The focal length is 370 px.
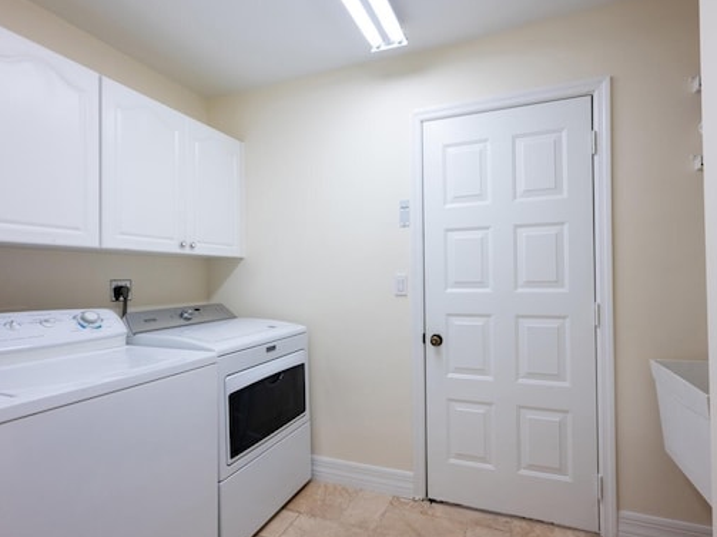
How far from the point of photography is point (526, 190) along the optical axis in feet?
5.85

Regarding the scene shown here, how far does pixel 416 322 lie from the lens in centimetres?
200

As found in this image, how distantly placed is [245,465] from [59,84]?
1783 mm

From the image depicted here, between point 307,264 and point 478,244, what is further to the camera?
point 307,264

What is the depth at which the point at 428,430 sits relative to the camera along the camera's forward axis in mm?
1991

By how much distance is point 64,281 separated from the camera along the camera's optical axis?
1.89 m

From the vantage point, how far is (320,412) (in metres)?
2.28

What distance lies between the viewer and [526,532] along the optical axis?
168cm

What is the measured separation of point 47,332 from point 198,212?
3.00 feet

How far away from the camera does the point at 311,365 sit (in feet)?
7.54

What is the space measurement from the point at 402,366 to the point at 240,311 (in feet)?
3.87

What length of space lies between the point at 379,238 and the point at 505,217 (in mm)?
696

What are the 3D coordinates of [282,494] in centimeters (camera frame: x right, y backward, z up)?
(-39, -196, -121)

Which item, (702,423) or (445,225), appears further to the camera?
(445,225)

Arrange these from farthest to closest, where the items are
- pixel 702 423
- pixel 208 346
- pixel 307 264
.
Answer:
pixel 307 264
pixel 208 346
pixel 702 423

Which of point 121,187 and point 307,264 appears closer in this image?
point 121,187

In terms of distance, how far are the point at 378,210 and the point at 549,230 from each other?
0.92 metres

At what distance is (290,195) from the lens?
2383 millimetres

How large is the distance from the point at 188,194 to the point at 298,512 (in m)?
1.82

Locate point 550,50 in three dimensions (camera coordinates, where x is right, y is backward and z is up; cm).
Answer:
(96, -176, 108)

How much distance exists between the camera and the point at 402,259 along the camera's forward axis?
2.06 meters

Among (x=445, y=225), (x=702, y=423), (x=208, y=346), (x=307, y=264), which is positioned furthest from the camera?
(x=307, y=264)

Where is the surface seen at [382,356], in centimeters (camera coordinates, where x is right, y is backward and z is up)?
(15, -211, -52)
